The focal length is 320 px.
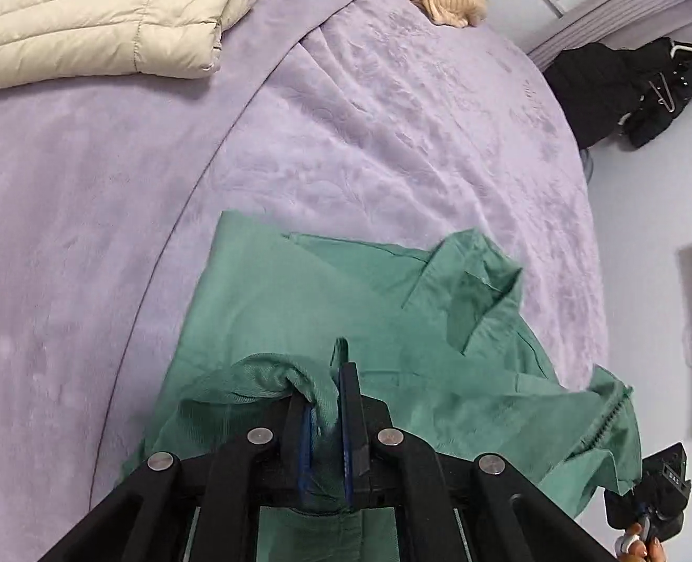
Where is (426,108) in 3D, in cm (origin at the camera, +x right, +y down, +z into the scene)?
(10.9, -22.8, 37.7)

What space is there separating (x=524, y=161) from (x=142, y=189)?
1.863 ft

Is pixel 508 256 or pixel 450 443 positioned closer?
pixel 450 443

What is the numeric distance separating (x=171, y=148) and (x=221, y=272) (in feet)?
0.352

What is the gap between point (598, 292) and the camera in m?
0.502

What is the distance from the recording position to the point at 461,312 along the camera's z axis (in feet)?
1.026

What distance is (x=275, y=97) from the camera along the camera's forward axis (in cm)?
27.8

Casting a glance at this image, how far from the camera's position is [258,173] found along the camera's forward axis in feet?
0.836

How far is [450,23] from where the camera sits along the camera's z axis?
1.752 ft

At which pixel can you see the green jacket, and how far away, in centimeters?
[317,309], 23.9 centimeters

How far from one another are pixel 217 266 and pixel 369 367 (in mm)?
134

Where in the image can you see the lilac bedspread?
(38,246)

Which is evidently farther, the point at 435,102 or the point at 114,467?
the point at 435,102

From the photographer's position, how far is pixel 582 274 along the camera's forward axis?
0.492 meters

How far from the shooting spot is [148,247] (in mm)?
194

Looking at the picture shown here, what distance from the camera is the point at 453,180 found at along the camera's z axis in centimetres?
34.0

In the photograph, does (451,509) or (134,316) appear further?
(134,316)

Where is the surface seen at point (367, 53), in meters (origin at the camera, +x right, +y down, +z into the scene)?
(0.032, -0.302, 0.354)

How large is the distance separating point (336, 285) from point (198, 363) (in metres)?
0.117
